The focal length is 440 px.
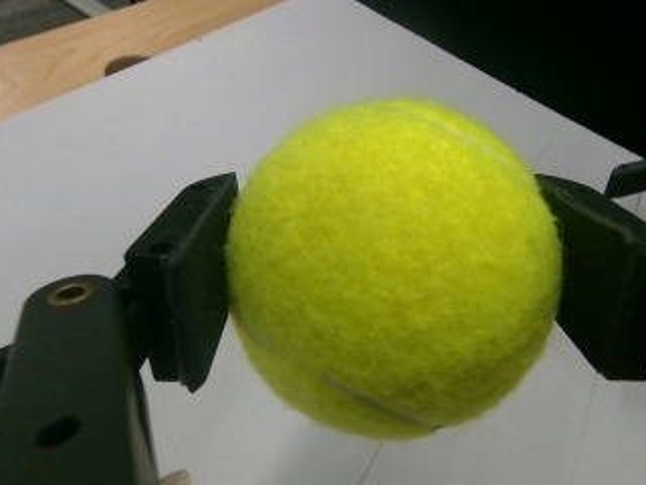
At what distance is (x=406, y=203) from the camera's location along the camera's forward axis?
76 millimetres

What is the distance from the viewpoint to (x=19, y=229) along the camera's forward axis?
9.64 inches

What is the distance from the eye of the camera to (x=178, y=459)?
19.2cm

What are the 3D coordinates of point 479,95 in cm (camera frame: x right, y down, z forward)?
(15.8, -14.8, 43.0)

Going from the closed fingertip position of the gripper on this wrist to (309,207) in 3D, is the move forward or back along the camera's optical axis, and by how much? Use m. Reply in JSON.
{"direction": "back", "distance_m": 0.026}

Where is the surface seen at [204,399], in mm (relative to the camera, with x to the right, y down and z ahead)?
(-55, 73, 209)

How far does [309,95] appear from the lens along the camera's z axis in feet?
1.218

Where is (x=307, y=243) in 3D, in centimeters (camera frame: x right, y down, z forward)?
(-0.3, 0.0, 8.0)

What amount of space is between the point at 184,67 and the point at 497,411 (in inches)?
13.25

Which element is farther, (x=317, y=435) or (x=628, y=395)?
(x=628, y=395)

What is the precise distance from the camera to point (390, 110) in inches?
3.37

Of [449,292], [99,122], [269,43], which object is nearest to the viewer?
[449,292]

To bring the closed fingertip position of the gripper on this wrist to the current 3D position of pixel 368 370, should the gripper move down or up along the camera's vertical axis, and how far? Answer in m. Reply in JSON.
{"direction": "down", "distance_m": 0.028}

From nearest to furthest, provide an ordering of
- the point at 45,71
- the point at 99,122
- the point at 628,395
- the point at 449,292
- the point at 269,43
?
1. the point at 449,292
2. the point at 628,395
3. the point at 99,122
4. the point at 45,71
5. the point at 269,43

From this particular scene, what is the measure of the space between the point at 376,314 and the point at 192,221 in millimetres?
41

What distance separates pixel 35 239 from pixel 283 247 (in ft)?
0.710

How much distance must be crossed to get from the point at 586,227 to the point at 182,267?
7.9cm

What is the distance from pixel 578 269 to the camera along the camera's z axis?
8.8 cm

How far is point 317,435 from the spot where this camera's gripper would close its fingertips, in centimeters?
14.1

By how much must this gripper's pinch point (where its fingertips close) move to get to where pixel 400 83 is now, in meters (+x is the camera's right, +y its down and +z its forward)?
(0.062, -0.147, 0.306)

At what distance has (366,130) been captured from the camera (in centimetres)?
8.2

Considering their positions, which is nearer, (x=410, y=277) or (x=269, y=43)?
(x=410, y=277)

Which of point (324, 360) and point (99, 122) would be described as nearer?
point (324, 360)

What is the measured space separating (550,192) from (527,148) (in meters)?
0.332

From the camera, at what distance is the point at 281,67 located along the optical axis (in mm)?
389

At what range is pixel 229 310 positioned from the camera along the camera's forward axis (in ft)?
0.335

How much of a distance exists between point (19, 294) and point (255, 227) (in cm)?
19.3
